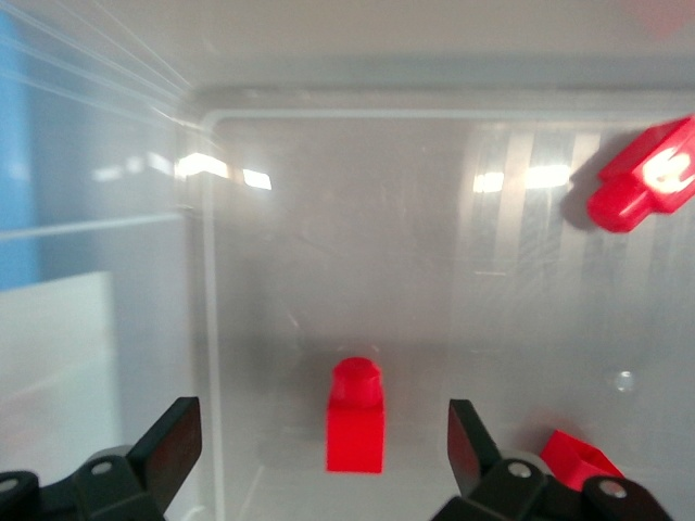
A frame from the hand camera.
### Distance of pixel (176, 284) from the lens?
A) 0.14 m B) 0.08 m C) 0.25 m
C

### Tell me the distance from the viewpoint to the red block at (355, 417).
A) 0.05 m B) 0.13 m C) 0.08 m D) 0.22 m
D

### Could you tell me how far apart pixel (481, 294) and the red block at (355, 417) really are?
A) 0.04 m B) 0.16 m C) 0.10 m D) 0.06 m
C

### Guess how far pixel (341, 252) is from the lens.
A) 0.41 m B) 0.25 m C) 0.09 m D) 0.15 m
B

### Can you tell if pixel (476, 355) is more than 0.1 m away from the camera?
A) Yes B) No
A

